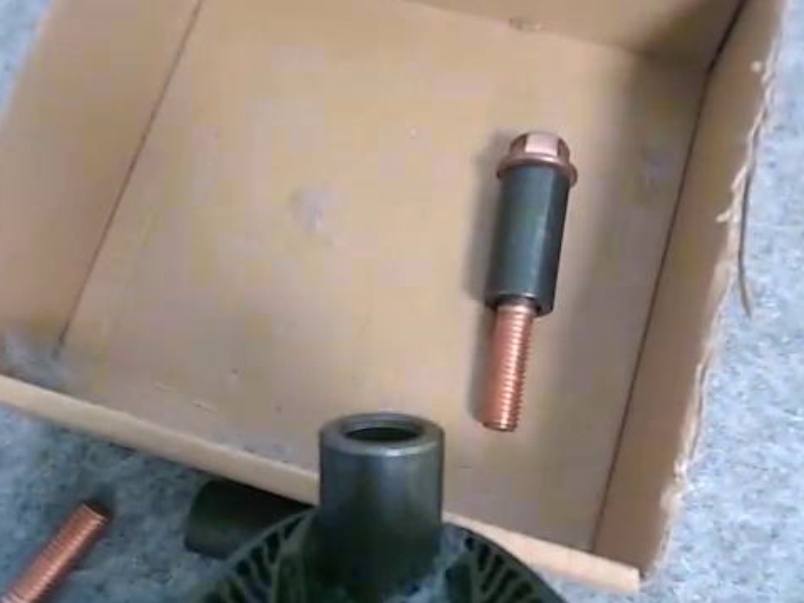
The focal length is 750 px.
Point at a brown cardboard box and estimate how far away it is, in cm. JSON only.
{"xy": [213, 250], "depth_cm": 20.8}
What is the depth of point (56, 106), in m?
0.18
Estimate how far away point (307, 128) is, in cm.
21.5
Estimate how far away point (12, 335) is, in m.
0.18
